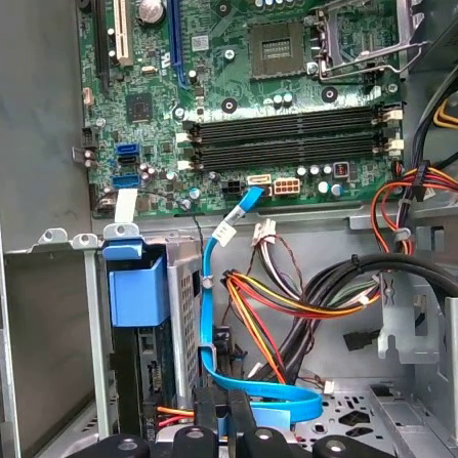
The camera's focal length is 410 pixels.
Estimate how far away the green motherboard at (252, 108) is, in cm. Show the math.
Physical size ≈ 23.9 cm
Edges: (85, 108), (399, 108)
Apparent size = 399 − 85 = 314 px
Depth = focal length × physical size ÷ apparent size = 410 × 23.9 ÷ 314 = 31.2 cm
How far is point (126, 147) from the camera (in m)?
0.322
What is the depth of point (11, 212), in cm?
23.9
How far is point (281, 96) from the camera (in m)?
0.305
